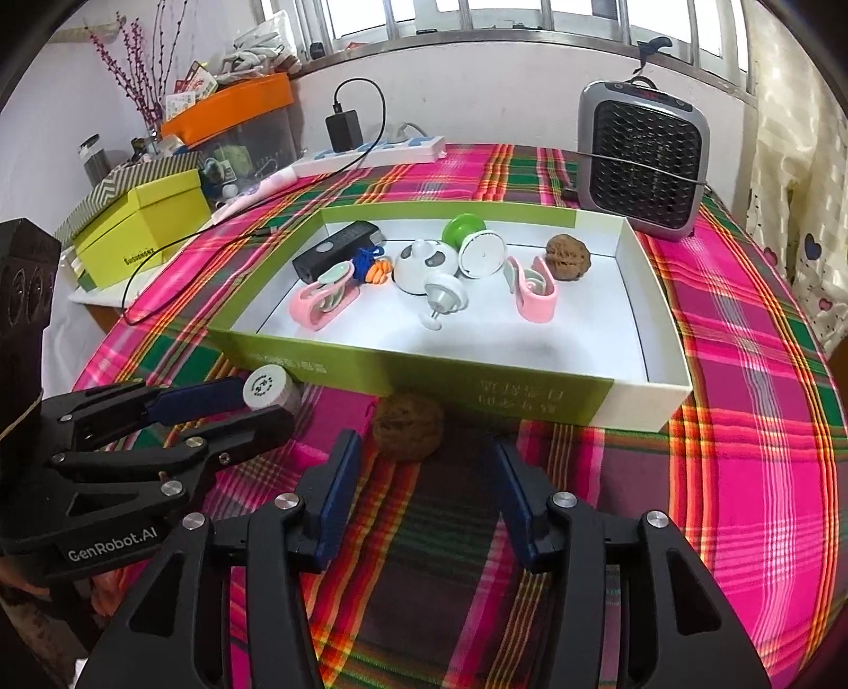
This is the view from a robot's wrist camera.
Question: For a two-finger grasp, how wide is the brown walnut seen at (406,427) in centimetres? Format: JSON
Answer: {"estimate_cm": 3}

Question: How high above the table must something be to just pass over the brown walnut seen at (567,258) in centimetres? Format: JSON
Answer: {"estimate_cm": 3}

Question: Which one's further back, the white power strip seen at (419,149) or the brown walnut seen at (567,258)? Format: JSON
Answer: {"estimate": "white power strip"}

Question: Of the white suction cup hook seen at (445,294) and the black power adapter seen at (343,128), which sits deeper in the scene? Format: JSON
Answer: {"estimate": "black power adapter"}

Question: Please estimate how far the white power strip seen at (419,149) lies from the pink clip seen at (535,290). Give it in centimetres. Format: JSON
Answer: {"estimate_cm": 33}

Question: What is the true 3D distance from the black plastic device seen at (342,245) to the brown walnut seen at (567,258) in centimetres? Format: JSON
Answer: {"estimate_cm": 15}

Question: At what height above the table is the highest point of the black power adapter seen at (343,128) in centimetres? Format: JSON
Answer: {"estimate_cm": 9}

